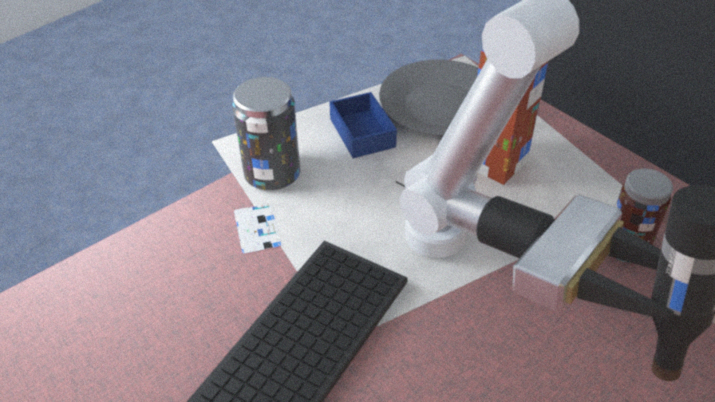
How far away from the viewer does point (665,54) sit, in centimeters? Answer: 133.9
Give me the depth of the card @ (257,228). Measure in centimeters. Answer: 102.4
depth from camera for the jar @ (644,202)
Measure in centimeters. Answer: 89.3
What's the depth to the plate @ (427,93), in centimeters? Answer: 124.3
